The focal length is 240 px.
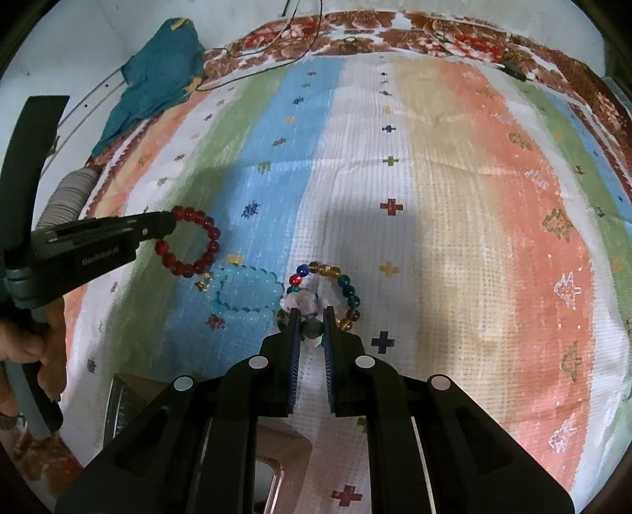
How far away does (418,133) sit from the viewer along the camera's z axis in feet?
0.793

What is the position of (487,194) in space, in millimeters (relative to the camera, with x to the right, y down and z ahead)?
(168, -63, 188)

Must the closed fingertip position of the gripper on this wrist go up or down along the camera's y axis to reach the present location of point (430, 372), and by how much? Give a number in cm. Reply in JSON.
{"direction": "down", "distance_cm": 4.2}

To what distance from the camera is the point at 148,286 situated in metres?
0.227

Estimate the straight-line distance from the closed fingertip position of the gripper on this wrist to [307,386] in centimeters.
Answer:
6.2

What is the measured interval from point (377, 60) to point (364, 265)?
0.479 metres

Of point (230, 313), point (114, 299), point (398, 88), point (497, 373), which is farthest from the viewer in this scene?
point (398, 88)

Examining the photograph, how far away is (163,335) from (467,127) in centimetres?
42.6

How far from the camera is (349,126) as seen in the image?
10.68 inches

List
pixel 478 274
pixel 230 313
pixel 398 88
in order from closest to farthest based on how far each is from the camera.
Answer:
pixel 478 274
pixel 230 313
pixel 398 88

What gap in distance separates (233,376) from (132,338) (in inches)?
8.67

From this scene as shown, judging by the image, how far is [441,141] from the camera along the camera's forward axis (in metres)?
0.230

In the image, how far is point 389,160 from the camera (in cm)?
22.8

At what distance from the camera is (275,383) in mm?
73

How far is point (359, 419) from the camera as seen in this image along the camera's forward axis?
5.29 inches

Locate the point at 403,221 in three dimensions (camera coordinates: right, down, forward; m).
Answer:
(0.074, -0.031, 0.195)

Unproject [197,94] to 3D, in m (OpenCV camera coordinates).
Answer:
(-0.326, -0.454, 0.500)

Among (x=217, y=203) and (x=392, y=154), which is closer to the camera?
(x=392, y=154)

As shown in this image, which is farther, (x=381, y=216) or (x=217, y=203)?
(x=217, y=203)

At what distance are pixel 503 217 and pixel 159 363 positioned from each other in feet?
1.166

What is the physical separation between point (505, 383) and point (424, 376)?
7.0 centimetres

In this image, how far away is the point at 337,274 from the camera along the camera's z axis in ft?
0.620

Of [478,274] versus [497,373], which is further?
[478,274]

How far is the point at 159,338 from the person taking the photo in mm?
196

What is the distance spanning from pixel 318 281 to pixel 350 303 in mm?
32

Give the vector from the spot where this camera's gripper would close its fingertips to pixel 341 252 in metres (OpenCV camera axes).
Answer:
(0.020, -0.042, 0.068)

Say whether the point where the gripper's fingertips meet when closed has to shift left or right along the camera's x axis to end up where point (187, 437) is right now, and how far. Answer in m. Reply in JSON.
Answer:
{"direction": "left", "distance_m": 0.038}
